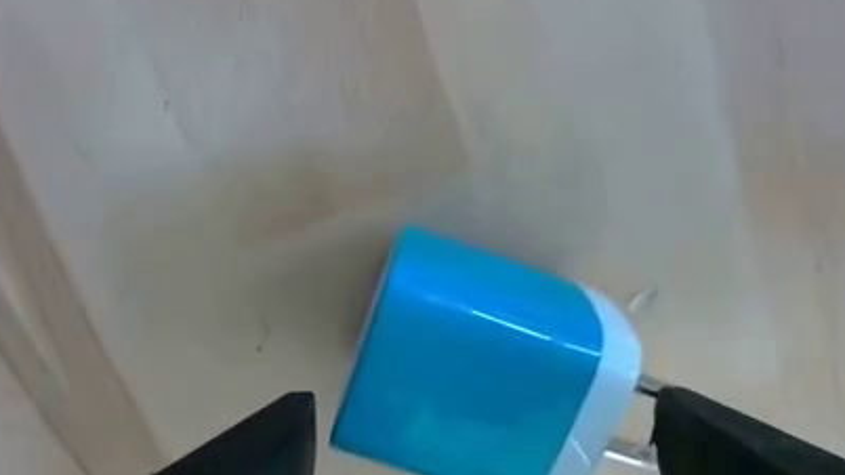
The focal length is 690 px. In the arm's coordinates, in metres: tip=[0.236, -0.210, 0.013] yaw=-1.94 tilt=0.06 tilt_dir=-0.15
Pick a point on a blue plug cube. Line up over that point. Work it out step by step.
Blue plug cube: pixel (467, 391)
Where the gripper would land: (504, 432)
Offset right in the picture ≈ -0.007 m
Offset up in the picture ≈ 0.009 m
Picture right, in the arm's axes = (cos(yaw), sin(yaw)) = (cos(-1.94), sin(-1.94)) = (-0.361, -0.933)
Picture up, in the arm's axes = (-sin(yaw), cos(yaw)) = (0.933, -0.361)
Move = offset right · picture right + offset up · picture up = -0.007 · (-0.361, -0.933) + 0.009 · (0.933, -0.361) = (0.011, 0.003) m
Goal = tip + move = (0.236, -0.210) + (0.011, 0.003) = (0.247, -0.207) m
Distance to move = √(0.011² + 0.003²) = 0.011 m
Lined up to begin with (within 0.02 m)? 0.011 < 0.02, so yes
